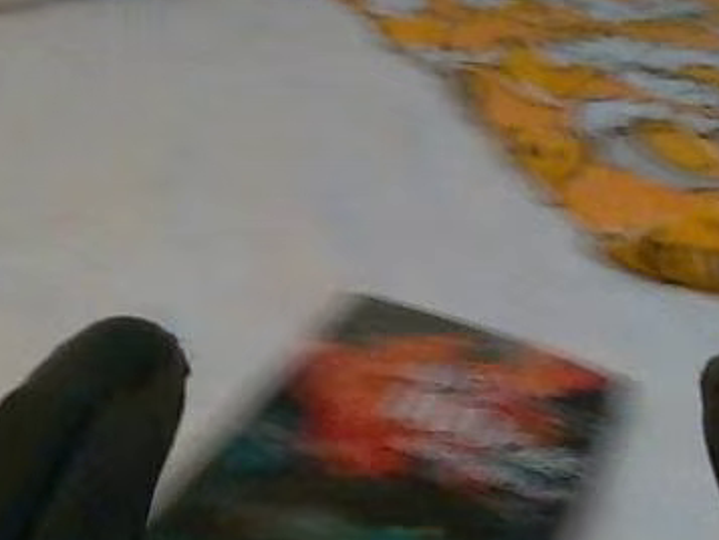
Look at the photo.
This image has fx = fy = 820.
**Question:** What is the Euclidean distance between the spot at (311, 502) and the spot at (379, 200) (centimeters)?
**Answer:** About 28.5 cm.

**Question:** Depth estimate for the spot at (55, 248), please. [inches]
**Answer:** Estimated at 18.2 in.

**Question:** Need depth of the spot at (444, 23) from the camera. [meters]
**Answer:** Approximately 0.983 m.

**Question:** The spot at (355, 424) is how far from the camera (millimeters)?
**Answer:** 334 mm or so.

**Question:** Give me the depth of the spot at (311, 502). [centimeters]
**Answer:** The depth is 29.6 cm.

